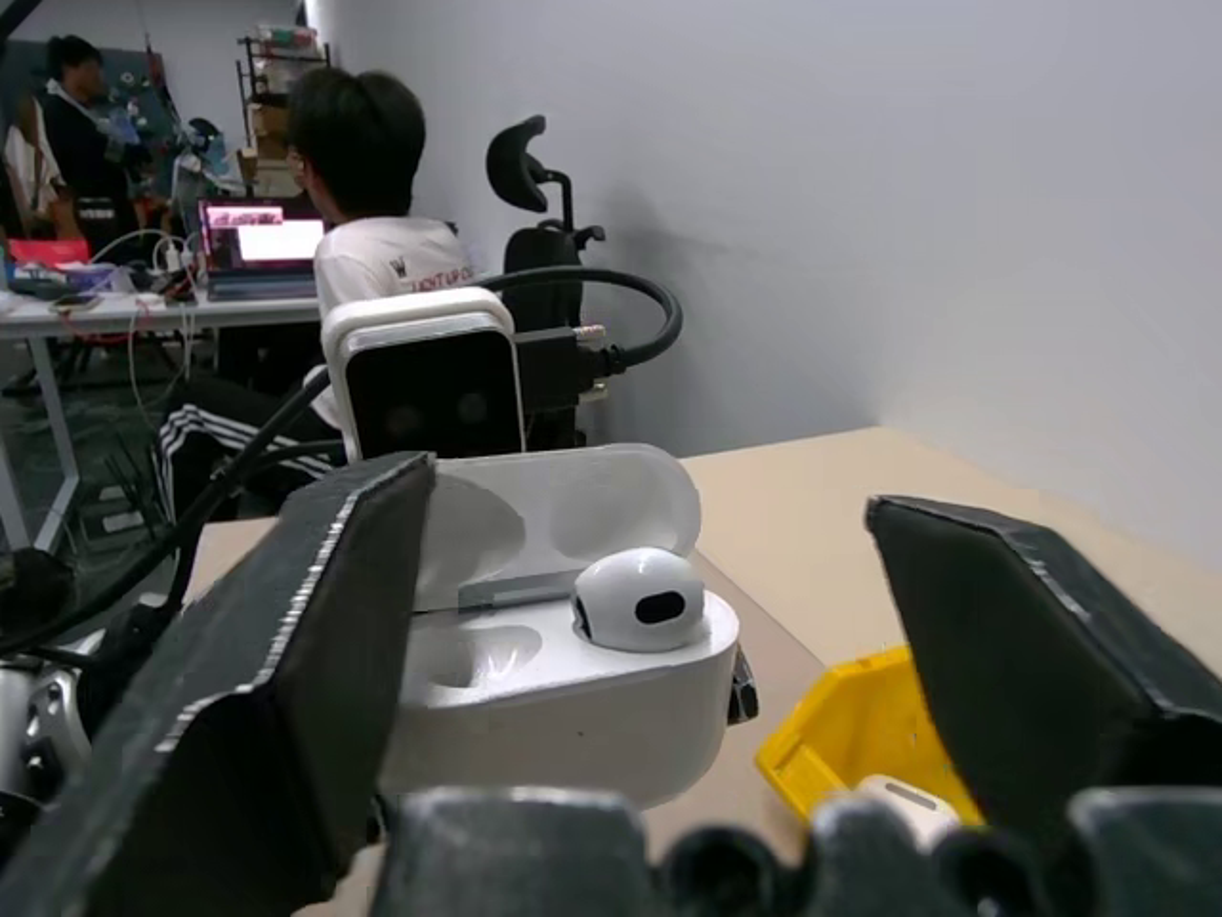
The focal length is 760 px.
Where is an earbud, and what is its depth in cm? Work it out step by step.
Pixel: (638, 602)
Endpoints: (573, 599), (703, 599)
Span in the image = 703 - 573 = 130 px
Real span ~ 2.0 cm
Depth = focal length * real span / span in the image = 760 * 2.0 / 130 = 11.7 cm
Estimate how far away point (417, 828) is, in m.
0.050
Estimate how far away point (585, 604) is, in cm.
11.4
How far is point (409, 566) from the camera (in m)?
0.086
